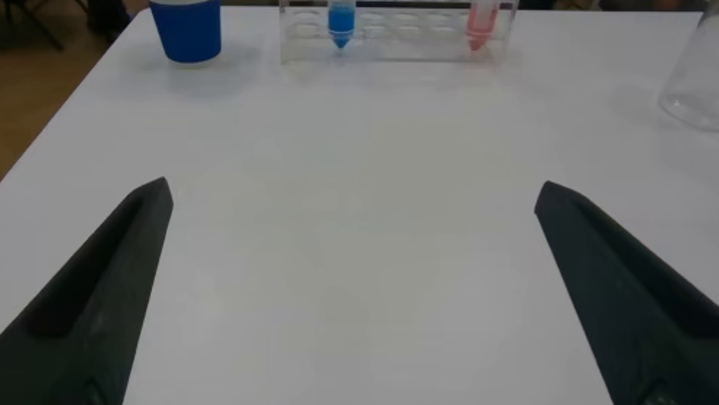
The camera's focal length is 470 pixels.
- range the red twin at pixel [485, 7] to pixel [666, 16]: 32.6 centimetres
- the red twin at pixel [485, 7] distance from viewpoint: 48.2 centimetres
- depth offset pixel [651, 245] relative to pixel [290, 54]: -17.1 centimetres
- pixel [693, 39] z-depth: 42.8 centimetres
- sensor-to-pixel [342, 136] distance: 40.0 centimetres
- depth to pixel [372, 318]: 26.4 centimetres
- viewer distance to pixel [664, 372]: 8.3 centimetres
